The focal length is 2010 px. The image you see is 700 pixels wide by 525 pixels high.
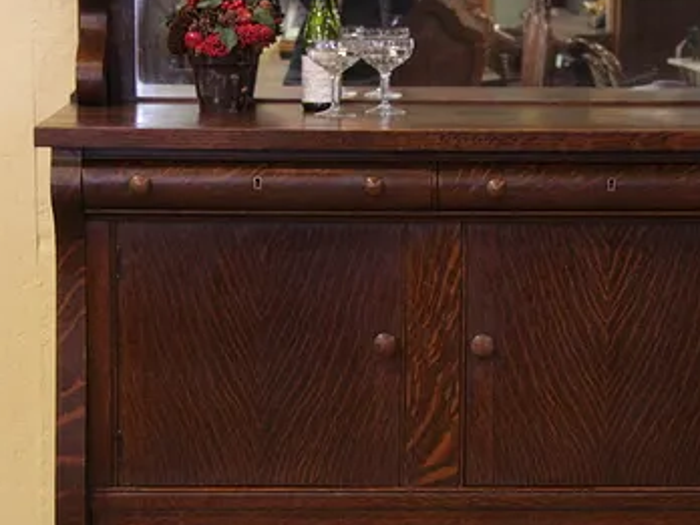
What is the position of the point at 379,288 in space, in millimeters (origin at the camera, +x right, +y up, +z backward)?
(43, -39, -2964)

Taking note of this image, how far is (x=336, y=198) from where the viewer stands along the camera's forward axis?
2.92 meters

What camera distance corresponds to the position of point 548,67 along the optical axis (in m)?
3.30

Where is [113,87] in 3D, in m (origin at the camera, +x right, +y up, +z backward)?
(-0.38, 0.28, -3.29)

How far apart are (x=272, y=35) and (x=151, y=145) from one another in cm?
34

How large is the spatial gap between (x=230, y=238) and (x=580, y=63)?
0.72m

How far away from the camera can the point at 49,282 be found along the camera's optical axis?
3363 millimetres

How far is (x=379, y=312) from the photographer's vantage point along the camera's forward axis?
2.97 m

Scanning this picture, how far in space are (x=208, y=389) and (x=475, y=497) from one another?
0.43 meters

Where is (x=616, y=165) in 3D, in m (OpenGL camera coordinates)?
(0.39, 0.14, -2.91)

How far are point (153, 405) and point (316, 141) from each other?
47 cm

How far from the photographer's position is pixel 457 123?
296cm

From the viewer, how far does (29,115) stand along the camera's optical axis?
3342 mm

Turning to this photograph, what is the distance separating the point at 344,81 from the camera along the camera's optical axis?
3345 mm

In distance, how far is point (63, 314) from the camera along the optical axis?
296cm

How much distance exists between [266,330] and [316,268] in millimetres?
119

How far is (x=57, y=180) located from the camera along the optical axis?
2904 mm

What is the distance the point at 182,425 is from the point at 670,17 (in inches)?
41.3
